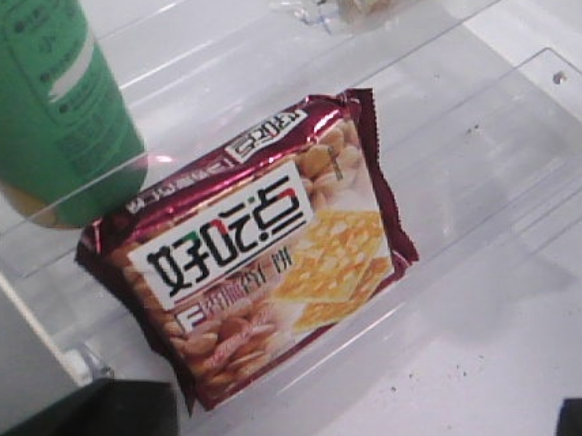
Horizontal direction for moving the snack packet at <257, 246> to the green bottle at <33, 106>? (left/right)
left
In this photo, would you say the green bottle at <33, 106> is down or up from the snack packet at <257, 246>?
up
Is the snack packet at <257, 246> under 30 centimeters across?
yes
